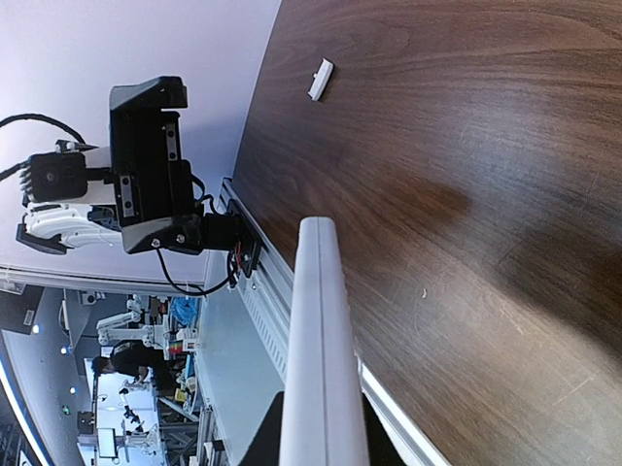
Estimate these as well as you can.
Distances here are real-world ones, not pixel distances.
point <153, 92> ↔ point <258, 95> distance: 0.420 m
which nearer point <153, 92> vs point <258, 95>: Point <153, 92>
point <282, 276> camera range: 0.416 m
